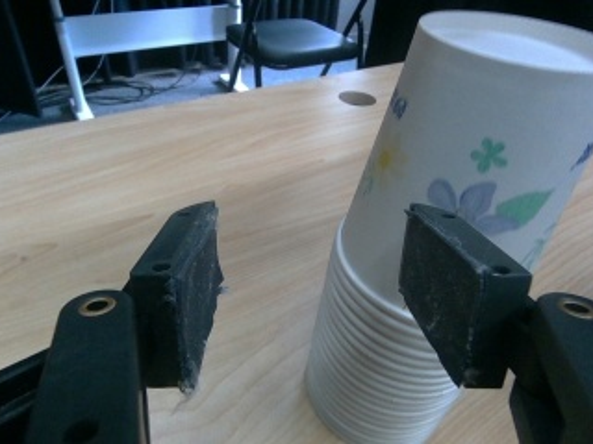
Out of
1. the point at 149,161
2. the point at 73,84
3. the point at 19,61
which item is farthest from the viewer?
the point at 73,84

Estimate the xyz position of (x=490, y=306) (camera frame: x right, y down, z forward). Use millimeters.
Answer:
(34, 15, 73)

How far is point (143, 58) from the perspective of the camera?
201.6 centimetres

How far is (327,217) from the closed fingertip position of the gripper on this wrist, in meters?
0.217

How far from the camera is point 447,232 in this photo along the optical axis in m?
0.086

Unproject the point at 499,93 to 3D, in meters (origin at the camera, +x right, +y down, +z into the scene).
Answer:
(0.046, -0.030, 0.094)

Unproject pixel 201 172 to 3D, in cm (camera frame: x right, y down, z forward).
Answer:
(-8.8, -4.5, 36.5)

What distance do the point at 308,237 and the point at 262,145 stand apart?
0.148 metres

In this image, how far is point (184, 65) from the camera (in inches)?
84.90

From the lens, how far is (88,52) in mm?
1557

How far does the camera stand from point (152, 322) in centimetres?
7.2

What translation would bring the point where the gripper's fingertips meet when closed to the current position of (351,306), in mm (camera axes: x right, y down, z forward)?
(17, 23, 35)

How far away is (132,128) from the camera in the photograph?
42.0 centimetres

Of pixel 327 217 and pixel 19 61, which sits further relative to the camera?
pixel 19 61

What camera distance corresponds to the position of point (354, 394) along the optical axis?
0.556 ft

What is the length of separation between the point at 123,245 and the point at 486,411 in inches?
9.78

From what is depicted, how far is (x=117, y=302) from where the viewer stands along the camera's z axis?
0.068 metres

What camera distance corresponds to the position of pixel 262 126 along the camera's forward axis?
0.448 meters

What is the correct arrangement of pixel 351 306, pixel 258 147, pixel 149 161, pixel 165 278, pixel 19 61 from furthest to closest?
pixel 19 61 → pixel 258 147 → pixel 149 161 → pixel 351 306 → pixel 165 278

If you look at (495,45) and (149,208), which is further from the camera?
(149,208)

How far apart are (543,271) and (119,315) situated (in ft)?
1.046

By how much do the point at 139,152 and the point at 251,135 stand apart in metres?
0.115

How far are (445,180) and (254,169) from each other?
0.281m

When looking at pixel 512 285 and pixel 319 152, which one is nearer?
pixel 512 285

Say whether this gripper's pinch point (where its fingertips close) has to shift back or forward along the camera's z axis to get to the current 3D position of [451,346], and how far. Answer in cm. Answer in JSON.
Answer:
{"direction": "back", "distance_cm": 3.1}

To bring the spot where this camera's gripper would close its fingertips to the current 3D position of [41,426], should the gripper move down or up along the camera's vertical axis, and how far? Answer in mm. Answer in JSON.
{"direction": "down", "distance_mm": 16}

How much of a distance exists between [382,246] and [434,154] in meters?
0.035
